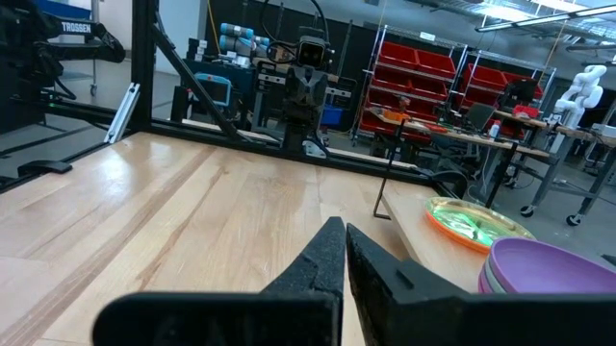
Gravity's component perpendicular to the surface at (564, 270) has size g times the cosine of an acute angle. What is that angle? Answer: 47 degrees
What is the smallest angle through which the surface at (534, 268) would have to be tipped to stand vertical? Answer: 51 degrees
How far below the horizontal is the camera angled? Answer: 20 degrees
